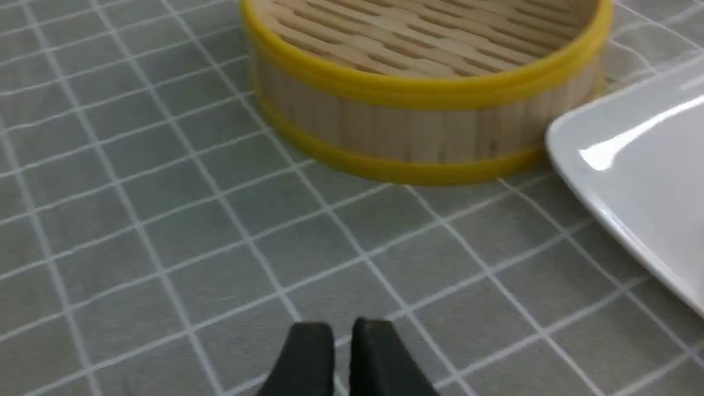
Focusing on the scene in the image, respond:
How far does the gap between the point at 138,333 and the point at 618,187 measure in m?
0.26

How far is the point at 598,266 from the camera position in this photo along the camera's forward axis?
0.38 metres

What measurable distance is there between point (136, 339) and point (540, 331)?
0.614 ft

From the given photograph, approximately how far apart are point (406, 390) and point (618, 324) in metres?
0.29

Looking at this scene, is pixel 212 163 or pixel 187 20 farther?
pixel 187 20

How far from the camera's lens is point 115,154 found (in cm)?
43.9

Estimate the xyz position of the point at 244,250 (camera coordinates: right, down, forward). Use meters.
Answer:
(-0.056, 0.027, 0.386)

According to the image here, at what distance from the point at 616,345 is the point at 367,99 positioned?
16.8 cm

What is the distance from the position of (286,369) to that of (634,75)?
17.55 inches

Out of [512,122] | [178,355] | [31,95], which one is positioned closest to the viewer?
[178,355]

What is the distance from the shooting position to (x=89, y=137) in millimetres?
450

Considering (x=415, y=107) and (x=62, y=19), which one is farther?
(x=62, y=19)

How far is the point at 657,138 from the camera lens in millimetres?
445

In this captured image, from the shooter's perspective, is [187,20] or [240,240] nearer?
[240,240]

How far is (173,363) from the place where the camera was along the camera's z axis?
1.110 ft

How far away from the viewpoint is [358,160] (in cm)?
41.9

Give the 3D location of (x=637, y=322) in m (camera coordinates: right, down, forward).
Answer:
(0.131, 0.057, 0.357)

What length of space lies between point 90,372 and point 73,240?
8.4cm

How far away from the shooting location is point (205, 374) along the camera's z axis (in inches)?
13.20

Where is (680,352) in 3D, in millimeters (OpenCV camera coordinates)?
(145, 68, 345)

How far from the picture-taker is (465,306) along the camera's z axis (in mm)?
363

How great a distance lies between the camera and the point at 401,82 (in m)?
0.38

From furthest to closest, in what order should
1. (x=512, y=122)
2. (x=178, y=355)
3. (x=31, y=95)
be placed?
(x=31, y=95) > (x=512, y=122) > (x=178, y=355)
